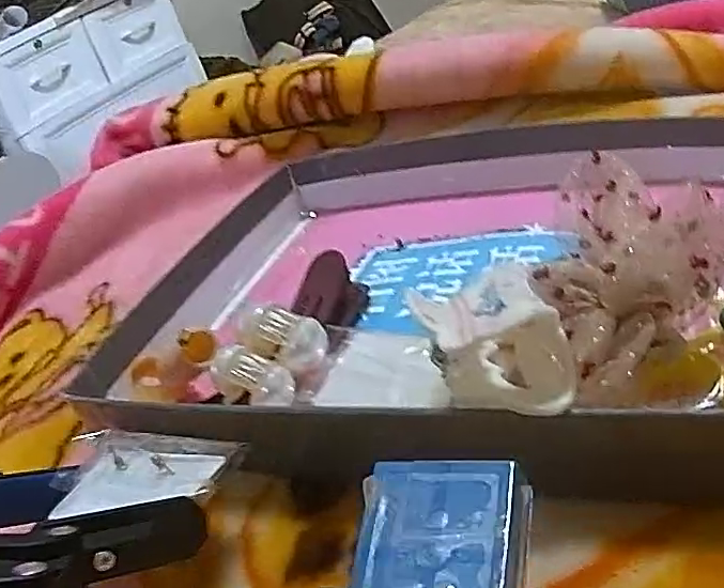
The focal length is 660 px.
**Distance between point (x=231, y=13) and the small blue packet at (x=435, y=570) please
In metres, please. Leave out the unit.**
2.379

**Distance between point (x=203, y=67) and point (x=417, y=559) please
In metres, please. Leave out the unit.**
1.872

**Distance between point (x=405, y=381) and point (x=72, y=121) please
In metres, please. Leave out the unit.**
1.399

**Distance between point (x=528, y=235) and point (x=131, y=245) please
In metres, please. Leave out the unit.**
0.334

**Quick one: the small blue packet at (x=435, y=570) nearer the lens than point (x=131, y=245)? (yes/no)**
yes

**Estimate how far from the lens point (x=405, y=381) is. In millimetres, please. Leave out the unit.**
227

